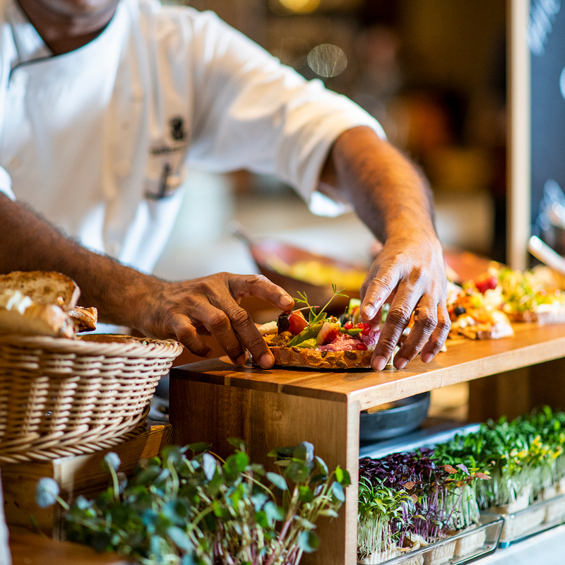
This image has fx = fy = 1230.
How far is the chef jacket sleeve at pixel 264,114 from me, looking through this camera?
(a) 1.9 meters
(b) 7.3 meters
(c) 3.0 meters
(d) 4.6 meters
a
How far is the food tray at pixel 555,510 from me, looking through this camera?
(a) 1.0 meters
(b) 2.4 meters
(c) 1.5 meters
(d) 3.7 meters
c
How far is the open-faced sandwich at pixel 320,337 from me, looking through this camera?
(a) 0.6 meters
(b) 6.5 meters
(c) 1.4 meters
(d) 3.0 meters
c
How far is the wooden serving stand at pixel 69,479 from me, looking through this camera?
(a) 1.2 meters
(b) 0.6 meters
a
